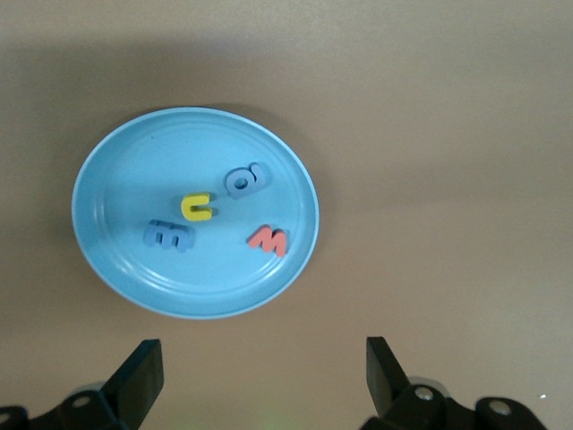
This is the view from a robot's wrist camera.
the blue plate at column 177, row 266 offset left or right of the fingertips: 3.6 inches left
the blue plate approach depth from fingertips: 6.3 inches
